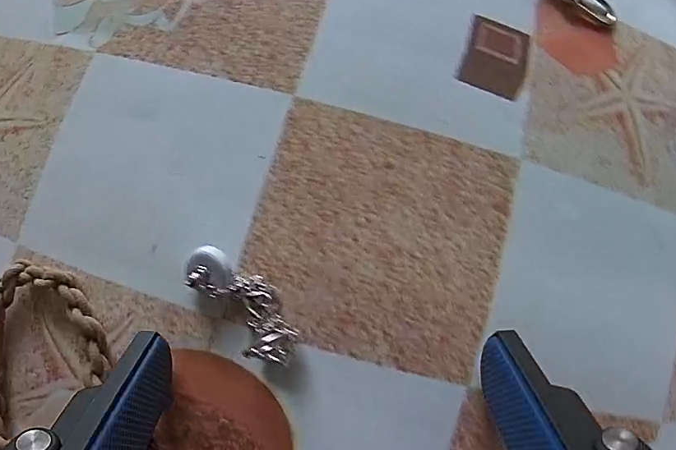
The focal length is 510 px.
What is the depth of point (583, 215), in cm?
13.1
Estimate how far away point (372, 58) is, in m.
0.141
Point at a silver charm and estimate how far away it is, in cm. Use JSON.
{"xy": [244, 296], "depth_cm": 12.3}
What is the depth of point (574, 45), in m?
0.143
